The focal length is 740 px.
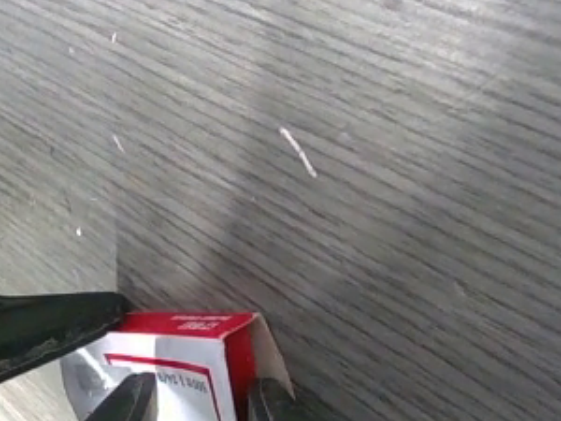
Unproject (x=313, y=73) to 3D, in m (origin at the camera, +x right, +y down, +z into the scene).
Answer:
(0.005, -0.020, 0.116)

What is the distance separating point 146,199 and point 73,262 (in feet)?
0.14

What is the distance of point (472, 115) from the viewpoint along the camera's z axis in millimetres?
101

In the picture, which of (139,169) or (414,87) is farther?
(139,169)

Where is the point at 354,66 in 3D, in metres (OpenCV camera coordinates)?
(0.010, -0.020, 0.110)

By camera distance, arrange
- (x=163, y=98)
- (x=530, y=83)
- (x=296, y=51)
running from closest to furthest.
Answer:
(x=530, y=83)
(x=296, y=51)
(x=163, y=98)

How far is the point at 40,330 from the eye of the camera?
151 millimetres

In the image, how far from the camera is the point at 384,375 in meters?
0.12

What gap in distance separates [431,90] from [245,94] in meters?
0.03

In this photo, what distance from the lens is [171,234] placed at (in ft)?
0.50

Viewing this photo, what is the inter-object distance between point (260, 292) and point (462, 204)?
0.05 m

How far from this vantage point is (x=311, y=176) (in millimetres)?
122

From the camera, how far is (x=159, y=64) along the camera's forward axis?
0.453ft

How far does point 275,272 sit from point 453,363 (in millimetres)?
36

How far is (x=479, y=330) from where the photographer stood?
0.11 meters

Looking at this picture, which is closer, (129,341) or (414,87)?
(414,87)

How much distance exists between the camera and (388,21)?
0.343 feet

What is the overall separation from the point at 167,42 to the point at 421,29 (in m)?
0.05

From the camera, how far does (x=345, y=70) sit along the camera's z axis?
0.366 ft

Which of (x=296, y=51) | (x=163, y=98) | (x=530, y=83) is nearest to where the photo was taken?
(x=530, y=83)

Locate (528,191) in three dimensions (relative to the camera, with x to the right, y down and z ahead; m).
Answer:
(0.032, -0.002, 0.099)

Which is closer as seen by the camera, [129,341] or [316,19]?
[316,19]
